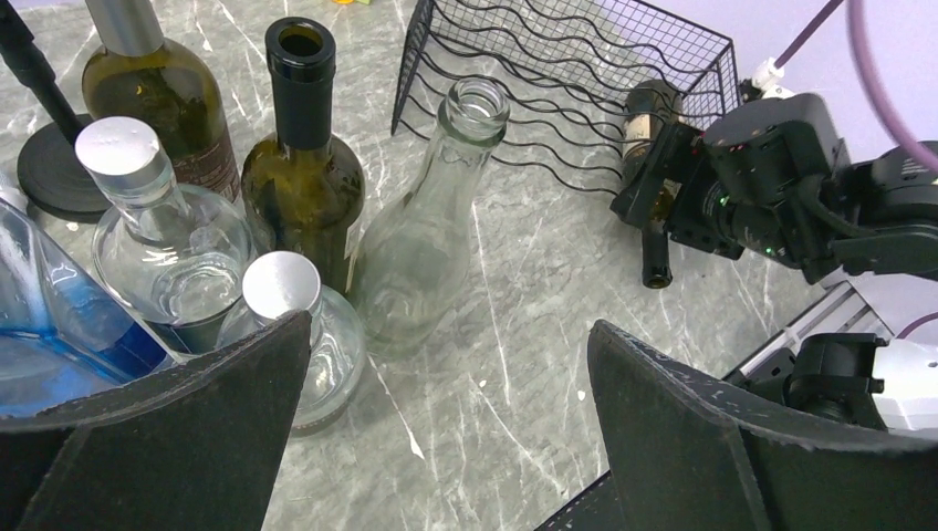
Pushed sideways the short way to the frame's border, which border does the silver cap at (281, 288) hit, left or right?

Left

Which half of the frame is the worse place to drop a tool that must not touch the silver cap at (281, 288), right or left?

Left

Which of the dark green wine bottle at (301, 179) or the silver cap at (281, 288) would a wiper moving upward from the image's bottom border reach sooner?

The silver cap

